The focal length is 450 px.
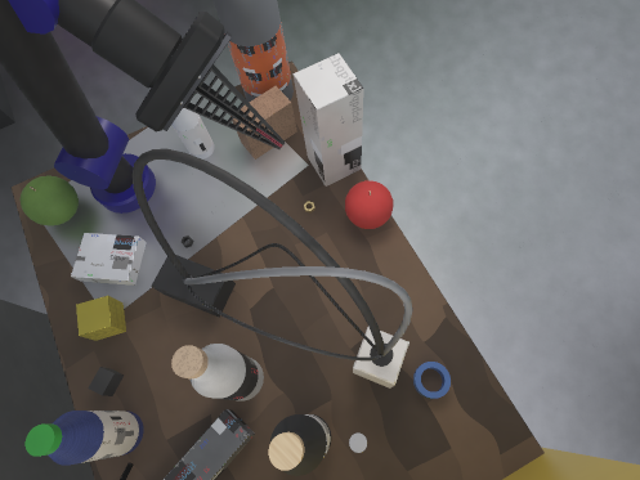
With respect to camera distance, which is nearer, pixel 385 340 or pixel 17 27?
pixel 17 27

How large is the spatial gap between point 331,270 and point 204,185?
0.45 meters

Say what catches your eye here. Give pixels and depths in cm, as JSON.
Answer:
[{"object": "box", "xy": [331, 117], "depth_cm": 58.4}, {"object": "bottle", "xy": [219, 371], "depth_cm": 47.6}]

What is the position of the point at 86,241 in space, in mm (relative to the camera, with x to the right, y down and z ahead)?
(-364, 2, 706)

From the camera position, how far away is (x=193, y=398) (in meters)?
0.64

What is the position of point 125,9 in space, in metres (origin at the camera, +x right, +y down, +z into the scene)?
(-0.175, -0.208, 0.406)

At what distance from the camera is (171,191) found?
0.76 meters

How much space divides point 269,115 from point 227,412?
44.0 centimetres

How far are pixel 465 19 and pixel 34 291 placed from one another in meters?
1.79

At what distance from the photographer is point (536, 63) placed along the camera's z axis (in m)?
1.61

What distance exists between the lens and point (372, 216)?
65.7 cm

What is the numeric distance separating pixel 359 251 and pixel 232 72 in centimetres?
124.4

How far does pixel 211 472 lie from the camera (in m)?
0.57

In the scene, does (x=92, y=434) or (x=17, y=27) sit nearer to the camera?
(x=17, y=27)

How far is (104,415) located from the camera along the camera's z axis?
552 mm

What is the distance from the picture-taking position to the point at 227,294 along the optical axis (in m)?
0.67

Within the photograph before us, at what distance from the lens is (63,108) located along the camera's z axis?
0.52 metres
